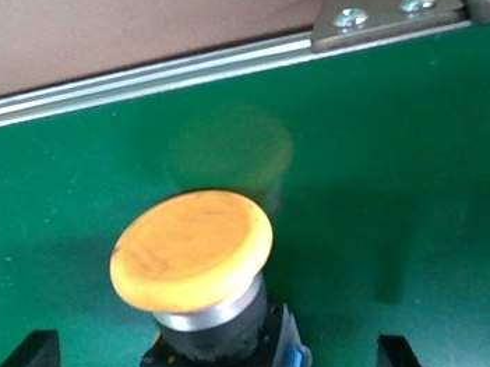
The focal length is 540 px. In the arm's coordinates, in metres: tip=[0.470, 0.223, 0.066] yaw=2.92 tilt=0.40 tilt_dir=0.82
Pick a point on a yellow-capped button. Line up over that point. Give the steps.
Yellow-capped button: pixel (207, 310)
Going straight down, the gripper lands at: (223, 348)
Gap right in the picture ≈ 0.003 m
Gap up in the picture ≈ 0.037 m
Picture right, in the arm's axes = (cos(yaw), sin(yaw)) = (cos(2.92), sin(2.92)) = (-0.976, 0.220)
Picture up, in the arm's axes = (-sin(yaw), cos(yaw)) = (-0.220, -0.976)
Move = gap right × picture right + gap up × picture up = 0.003 × (-0.976, 0.220) + 0.037 × (-0.220, -0.976) = (-0.011, -0.035) m
New position = tip + move = (0.470, 0.223) + (-0.011, -0.035) = (0.459, 0.188) m
Distance to move = √((-0.011)² + (-0.035)²) = 0.037 m
Lined up to begin with (within 0.02 m)? 0.037 ≥ 0.02, so no
